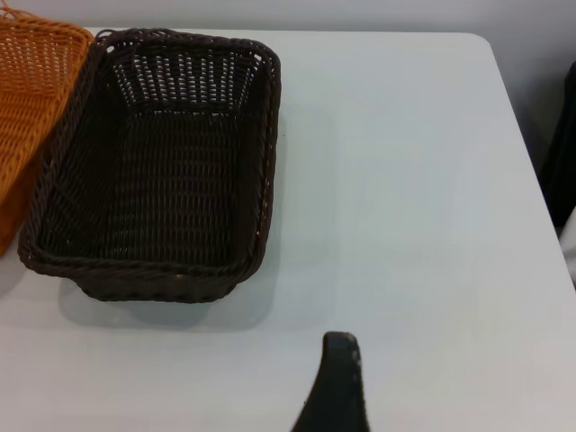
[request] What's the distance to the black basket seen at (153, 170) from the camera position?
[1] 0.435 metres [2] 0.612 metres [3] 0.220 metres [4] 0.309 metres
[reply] [2] 0.612 metres
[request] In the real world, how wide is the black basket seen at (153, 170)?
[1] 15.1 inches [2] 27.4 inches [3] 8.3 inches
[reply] [3] 8.3 inches
